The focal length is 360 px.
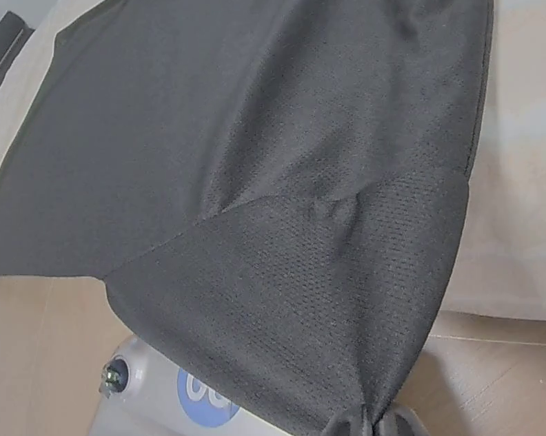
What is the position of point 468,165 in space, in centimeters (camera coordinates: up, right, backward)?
(2.2, 7.8, -12.8)

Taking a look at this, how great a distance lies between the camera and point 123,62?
1.131 feet

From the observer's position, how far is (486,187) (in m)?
0.135

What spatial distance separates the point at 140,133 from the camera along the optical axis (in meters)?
0.273

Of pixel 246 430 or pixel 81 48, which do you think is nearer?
pixel 246 430

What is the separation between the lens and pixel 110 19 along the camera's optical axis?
17.08 inches

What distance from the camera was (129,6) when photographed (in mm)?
414

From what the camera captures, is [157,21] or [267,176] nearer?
[267,176]

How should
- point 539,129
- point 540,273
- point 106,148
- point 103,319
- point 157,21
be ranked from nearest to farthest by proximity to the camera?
point 539,129 → point 540,273 → point 106,148 → point 157,21 → point 103,319

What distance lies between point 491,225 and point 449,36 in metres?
0.092

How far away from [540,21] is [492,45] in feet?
0.094

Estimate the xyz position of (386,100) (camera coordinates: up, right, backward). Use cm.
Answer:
(5.4, 5.0, -15.3)

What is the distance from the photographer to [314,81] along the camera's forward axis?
18.3cm

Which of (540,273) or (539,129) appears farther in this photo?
(540,273)

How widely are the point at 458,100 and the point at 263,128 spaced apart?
0.334 feet

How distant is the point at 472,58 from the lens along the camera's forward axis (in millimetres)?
132

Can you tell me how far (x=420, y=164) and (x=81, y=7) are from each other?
0.846 meters

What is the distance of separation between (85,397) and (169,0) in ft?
3.210

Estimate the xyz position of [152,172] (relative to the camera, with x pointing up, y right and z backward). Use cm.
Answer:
(3.1, -8.3, -24.7)

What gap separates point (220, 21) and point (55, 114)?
0.260m

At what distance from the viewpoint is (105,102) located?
33.1 cm

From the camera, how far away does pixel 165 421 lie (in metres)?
0.372

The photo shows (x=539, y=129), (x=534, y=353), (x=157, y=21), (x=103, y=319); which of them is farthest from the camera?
(x=103, y=319)
